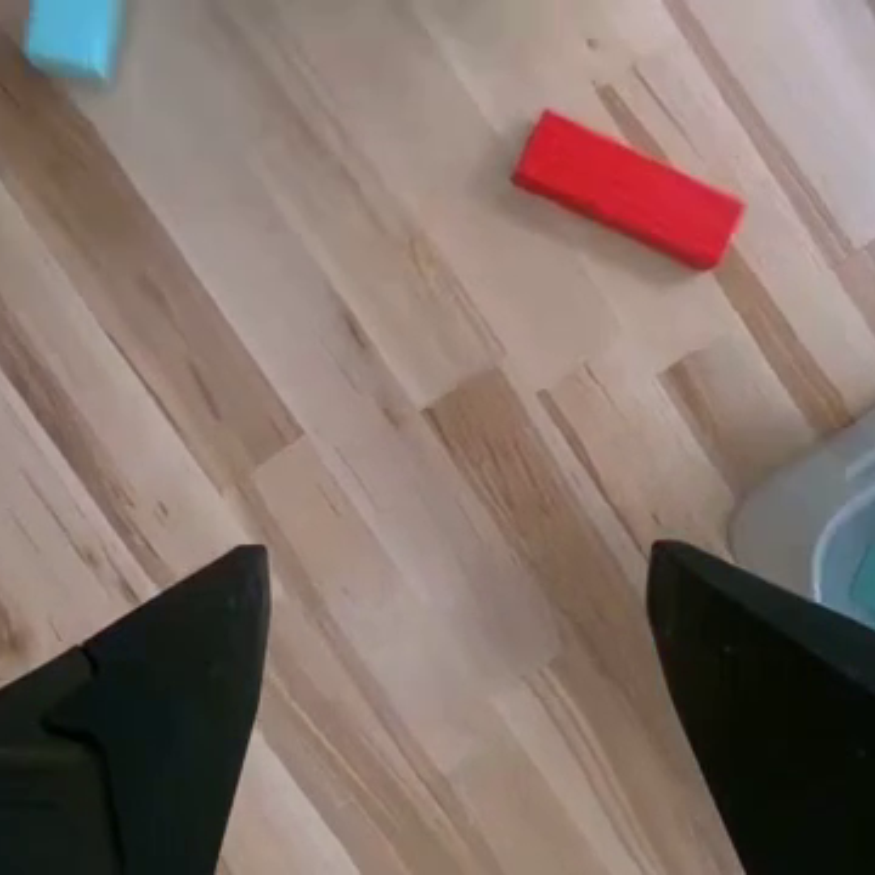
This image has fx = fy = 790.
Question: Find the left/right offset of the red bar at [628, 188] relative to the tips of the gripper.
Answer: Something like 0.082 m to the right.

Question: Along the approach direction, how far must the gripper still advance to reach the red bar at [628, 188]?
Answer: 0.233 m along the approach axis.

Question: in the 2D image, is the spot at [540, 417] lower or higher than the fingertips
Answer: In the 2D image, the spot at [540, 417] appears higher than the fingertips.

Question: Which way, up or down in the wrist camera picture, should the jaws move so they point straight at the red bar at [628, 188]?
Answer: Nudge it up.

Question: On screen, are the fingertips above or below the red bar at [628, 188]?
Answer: The fingertips appear below the red bar at [628, 188] in the photo.

